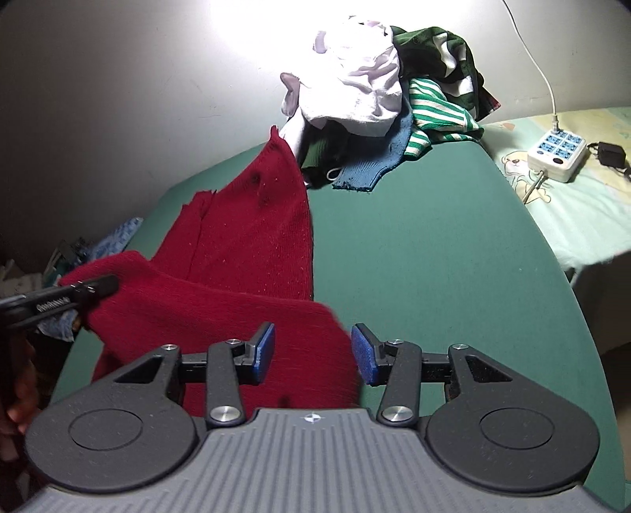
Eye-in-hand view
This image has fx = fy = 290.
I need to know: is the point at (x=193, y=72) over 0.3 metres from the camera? Yes
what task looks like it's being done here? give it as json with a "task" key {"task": "handling or folding clothes on a table"}
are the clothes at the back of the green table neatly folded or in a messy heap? in a messy heap
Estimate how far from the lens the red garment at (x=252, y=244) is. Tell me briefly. Maybe 0.378 metres.
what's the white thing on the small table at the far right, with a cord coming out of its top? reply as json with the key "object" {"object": "power strip"}
